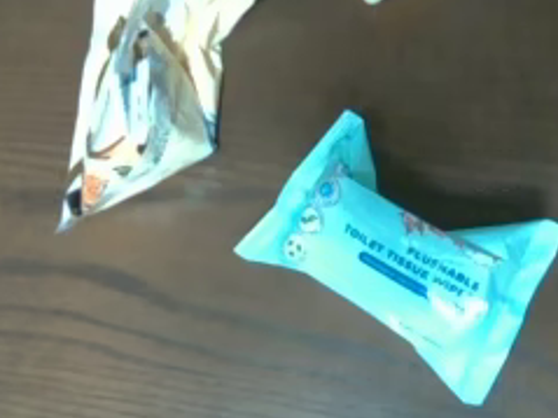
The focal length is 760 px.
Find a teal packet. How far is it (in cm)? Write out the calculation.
Pixel: (442, 283)
Edge pixels: (296, 172), (523, 319)
Apparent span = √((523 - 296)² + (319 - 172)²) = 270 px
Actual span ≈ 11.8 cm
Depth = focal length × actual span / apparent span = 760 × 11.8 / 270 = 33.2 cm
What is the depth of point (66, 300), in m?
0.41
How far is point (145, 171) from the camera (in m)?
0.38
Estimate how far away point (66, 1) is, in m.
0.46
